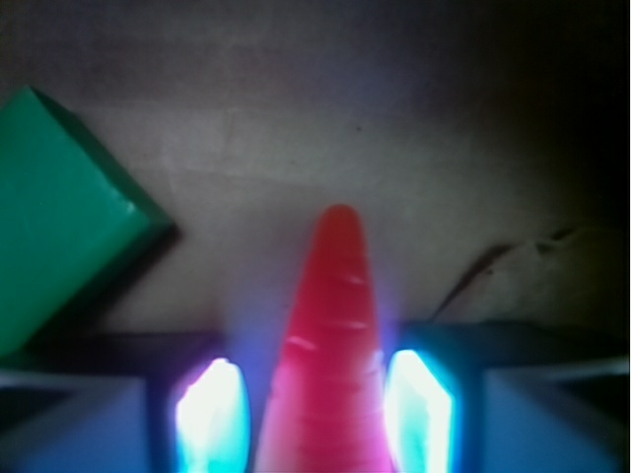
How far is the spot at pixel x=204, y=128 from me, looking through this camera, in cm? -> approx. 6 cm
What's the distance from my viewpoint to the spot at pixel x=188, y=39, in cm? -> approx. 6 cm
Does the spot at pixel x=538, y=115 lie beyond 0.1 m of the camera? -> no
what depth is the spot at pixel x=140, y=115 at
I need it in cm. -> approx. 6 cm
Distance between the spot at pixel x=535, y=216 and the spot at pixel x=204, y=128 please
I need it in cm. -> approx. 7 cm
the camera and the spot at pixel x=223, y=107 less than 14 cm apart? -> yes
